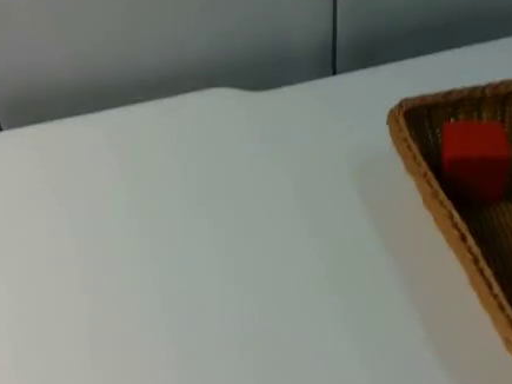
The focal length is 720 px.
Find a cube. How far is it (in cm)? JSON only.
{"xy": [476, 159], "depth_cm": 59.2}
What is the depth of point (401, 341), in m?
0.527
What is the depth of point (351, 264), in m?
0.584
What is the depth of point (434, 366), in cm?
51.0
